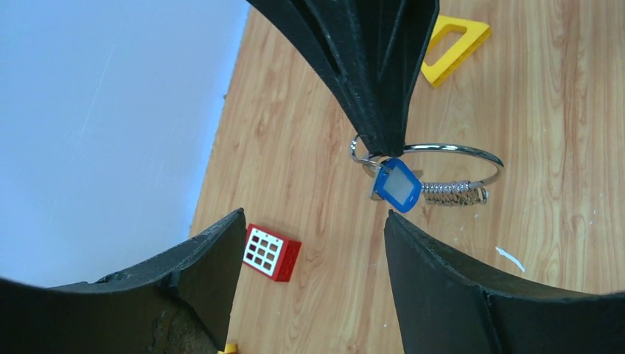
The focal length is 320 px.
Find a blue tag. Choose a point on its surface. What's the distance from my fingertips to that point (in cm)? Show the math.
Where the fingertips would meet: at (315, 217), depth ≈ 14.9 cm
Blue tag: at (396, 184), depth ≈ 16.1 cm
Forward = object depth − fingertip depth = 16.1 − 14.9 = 1.2 cm
Right of the fingertips ≈ 4.1 cm
Down from the fingertips ≈ -1.5 cm
Straight-line distance = √(forward² + right² + down²) = √(1.2² + 4.1² + (-1.5)²) = 4.5 cm
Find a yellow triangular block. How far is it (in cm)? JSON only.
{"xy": [474, 29], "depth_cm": 40.6}
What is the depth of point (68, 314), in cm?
4.6
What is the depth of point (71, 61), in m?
0.541
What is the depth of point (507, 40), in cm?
39.3
